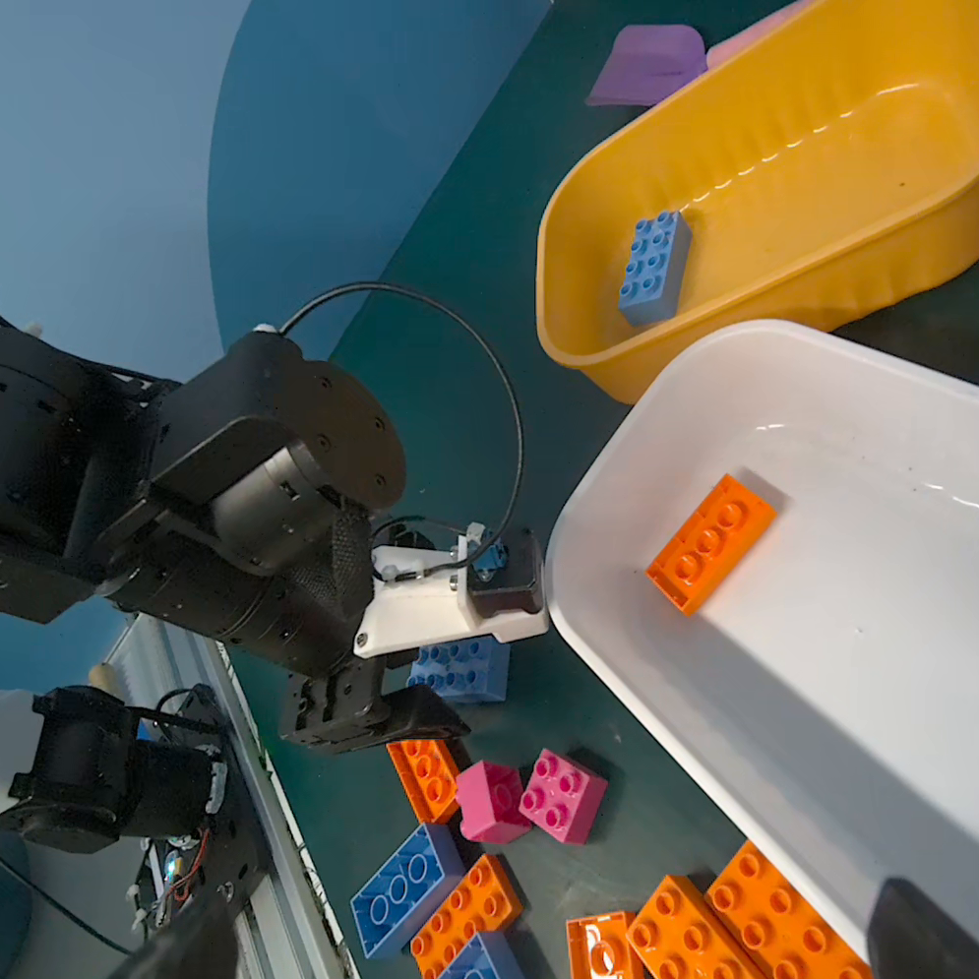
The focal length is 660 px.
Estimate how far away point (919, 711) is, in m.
0.264
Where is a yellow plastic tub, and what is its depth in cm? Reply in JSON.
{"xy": [831, 153], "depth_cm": 38.8}
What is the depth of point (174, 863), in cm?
51.2
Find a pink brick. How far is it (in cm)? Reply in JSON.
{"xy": [563, 793], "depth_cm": 32.0}
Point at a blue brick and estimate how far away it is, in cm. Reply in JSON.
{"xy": [661, 239], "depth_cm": 41.2}
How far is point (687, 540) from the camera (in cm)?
33.9
